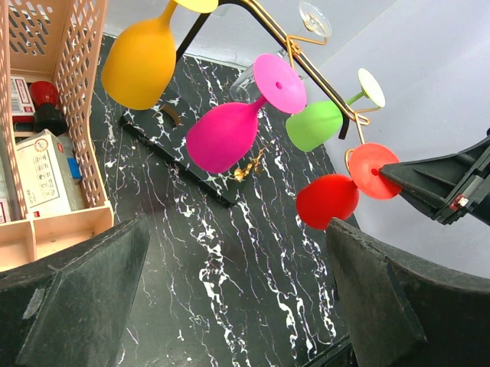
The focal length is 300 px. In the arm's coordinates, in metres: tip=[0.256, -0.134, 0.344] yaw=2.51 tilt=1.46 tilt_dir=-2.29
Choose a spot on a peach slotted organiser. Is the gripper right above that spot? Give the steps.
Peach slotted organiser: pixel (50, 37)
Where the gripper would land: (80, 310)
Offset right in the picture ~ -0.149 m
Offset up in the picture ~ 0.320 m
Picture right, in the arm's axes = (cos(yaw), sin(yaw)) = (cos(2.51), sin(2.51)) = (-0.807, 0.590)
Picture up, in the arm's axes = (-sin(yaw), cos(yaw)) = (-0.590, -0.807)
Move = offset right * picture right + offset up * picture up = -0.149 * (-0.807, 0.590) + 0.320 * (-0.590, -0.807) = (-0.069, -0.346) m
New position = tip + move = (0.256, -0.134) + (-0.069, -0.346) = (0.187, -0.480) m
Distance to move = sqrt((-0.069)**2 + (-0.346)**2) = 0.353 m
Lined up (within 0.02 m)? 0.353 >= 0.02, so no
